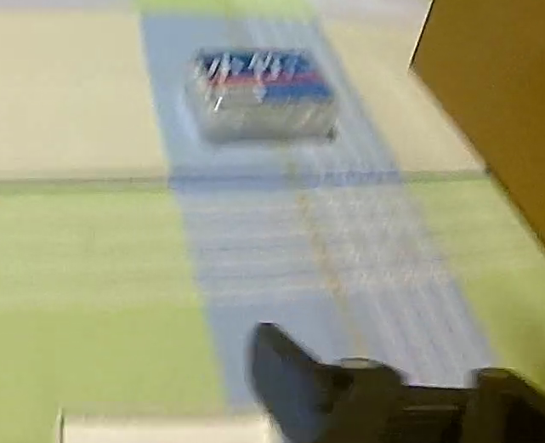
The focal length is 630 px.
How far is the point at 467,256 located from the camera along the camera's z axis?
35.4 cm

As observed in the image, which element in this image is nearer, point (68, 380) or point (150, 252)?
point (68, 380)

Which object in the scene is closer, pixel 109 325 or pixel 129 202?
pixel 109 325

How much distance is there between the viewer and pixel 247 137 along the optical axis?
36.6cm

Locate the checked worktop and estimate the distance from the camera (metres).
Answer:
(39, 252), 0.279 metres

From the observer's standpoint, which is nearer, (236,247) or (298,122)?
(236,247)

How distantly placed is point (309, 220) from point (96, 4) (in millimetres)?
235

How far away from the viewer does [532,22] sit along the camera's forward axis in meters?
0.35

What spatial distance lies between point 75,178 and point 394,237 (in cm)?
17.6

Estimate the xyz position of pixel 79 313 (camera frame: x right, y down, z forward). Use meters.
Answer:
(-0.082, 0.040, 0.264)

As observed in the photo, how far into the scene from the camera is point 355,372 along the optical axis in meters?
0.11

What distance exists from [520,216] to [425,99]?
11.6cm

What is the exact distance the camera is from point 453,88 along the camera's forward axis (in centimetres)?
43.4

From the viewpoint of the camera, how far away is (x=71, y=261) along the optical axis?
0.28 m

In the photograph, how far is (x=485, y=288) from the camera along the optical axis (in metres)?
0.34

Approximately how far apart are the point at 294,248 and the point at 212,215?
0.149 ft

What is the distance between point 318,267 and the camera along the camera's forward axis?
32.0 centimetres

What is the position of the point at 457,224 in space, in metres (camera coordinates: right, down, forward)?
(0.112, 0.003, 0.372)
